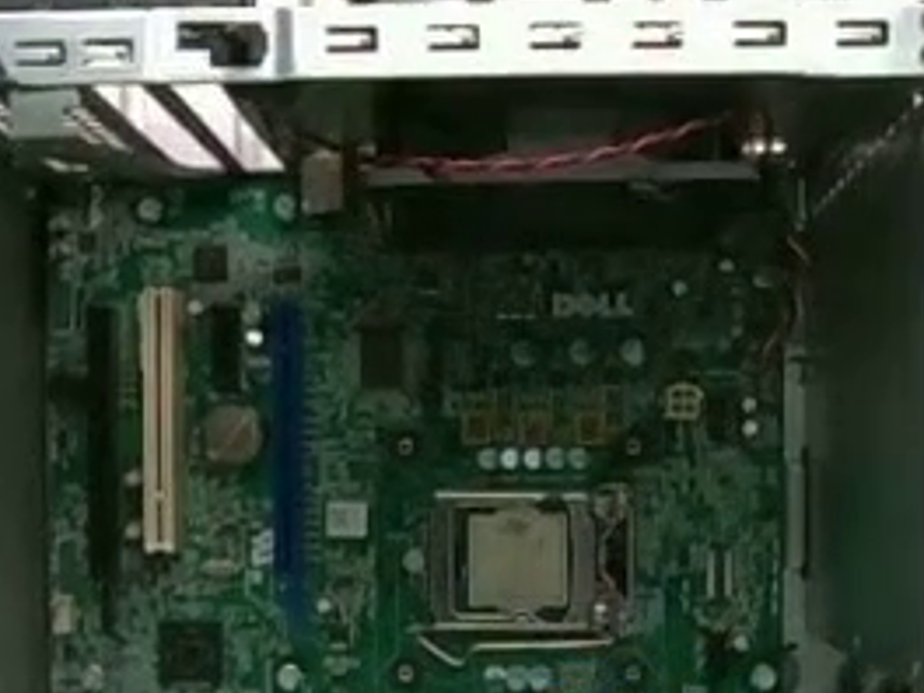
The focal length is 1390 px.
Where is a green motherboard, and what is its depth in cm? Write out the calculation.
Location: (418, 460)
Edges: (54, 545), (782, 552)
Span in pixels = √((782 - 54)² + (552 - 545)²) = 728 px
Actual span ≈ 24.3 cm
Depth = focal length × actual span / span in pixels = 1390 × 24.3 / 728 = 46.4 cm
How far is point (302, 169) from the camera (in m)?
0.446
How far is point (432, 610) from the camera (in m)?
0.460
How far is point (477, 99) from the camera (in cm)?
30.8
